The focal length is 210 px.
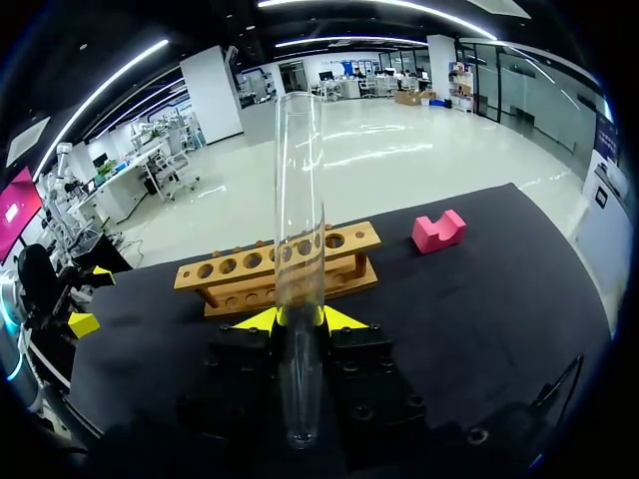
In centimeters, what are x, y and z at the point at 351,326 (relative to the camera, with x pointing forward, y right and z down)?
(8.5, 2.0, 4.2)

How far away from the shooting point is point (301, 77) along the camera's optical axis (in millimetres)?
5219

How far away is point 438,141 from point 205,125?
4.785 meters

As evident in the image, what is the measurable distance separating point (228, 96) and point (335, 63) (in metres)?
3.641

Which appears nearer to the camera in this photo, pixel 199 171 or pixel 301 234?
pixel 301 234

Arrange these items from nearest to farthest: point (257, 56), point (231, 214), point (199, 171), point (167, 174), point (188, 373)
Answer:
point (188, 373), point (231, 214), point (167, 174), point (199, 171), point (257, 56)

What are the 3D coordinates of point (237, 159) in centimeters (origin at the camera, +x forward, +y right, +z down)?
(313.8, -112.5, -118.7)

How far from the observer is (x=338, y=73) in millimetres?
5149

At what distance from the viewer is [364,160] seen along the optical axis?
2347 millimetres

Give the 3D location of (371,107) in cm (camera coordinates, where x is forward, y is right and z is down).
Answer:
(441.9, 161.9, -313.0)

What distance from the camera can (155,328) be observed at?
249 millimetres

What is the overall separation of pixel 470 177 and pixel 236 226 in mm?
2544

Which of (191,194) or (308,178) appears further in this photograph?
(191,194)

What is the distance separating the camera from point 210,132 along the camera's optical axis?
4.188 meters

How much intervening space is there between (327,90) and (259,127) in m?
3.406

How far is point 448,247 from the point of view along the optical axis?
10.93 inches

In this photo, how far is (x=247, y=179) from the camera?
2481 millimetres

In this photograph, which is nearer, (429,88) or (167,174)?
(167,174)

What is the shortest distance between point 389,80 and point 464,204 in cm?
680.5

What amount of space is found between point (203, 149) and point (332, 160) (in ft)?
11.520

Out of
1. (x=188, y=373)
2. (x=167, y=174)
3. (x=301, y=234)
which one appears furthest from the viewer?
(x=167, y=174)

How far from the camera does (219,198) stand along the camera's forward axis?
226.5 cm

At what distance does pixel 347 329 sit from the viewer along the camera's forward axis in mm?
81
